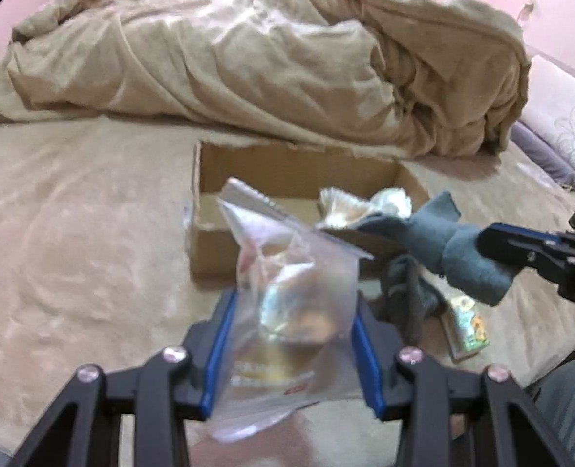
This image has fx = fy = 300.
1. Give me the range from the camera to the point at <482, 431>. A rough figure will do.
2 in.
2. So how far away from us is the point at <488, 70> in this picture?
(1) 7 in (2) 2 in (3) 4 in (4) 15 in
(4)
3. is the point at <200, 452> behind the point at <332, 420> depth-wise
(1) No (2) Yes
(1)
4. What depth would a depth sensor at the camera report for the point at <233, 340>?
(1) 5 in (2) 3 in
(2)
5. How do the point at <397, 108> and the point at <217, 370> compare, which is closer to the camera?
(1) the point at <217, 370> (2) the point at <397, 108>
(1)
